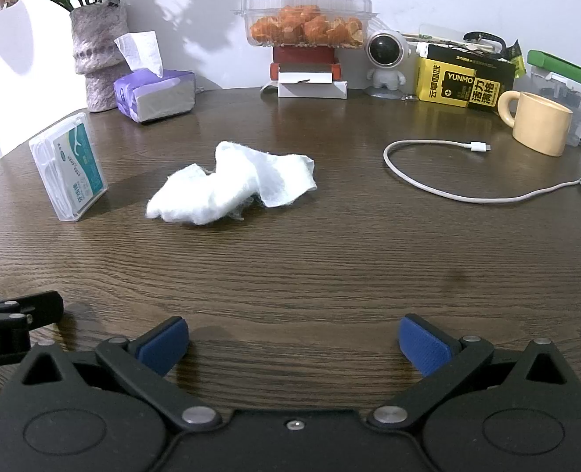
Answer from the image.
From where this photo was taken, how far away is pixel x=304, y=391? Answer in cm. Answer in a sentence.
Answer:
Pixel x=304, y=391 sits 13.0 centimetres from the camera.
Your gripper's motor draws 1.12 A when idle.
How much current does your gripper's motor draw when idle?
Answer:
1.12 A
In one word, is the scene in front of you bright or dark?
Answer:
Bright
How distant is the crumpled white wipe at pixel x=229, y=187 from pixel x=304, y=391? Answer in cm. Answer in a sentence.
Answer:
The actual distance between pixel x=304, y=391 and the crumpled white wipe at pixel x=229, y=187 is close to 14.9 centimetres.
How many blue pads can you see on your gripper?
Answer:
Two
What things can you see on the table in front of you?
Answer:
There is a crumpled white wipe, a white cable, a tan mug, a tissue box, a vase, a black and yellow box, a small white figure with a round dark face, and some clear plastic containers.
How far is the crumpled white wipe at pixel x=229, y=187 from me, looking through this camera? Answer in cm. Answer in a sentence.
Answer:
The crumpled white wipe at pixel x=229, y=187 appears at a camera distance of 22.7 centimetres.
